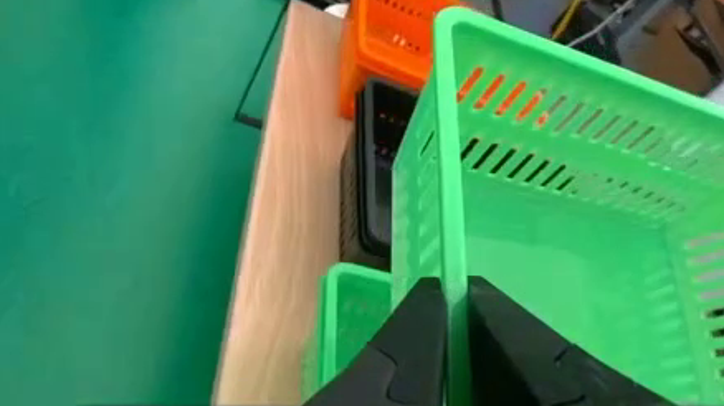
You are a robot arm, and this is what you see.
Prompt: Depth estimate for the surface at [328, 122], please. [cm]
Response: ~36.3 cm

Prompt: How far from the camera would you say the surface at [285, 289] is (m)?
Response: ~0.275 m

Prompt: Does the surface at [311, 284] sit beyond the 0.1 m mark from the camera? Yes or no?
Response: yes

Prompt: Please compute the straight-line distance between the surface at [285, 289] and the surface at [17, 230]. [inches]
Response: ~8.8 in

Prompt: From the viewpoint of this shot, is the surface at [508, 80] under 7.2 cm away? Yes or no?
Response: no

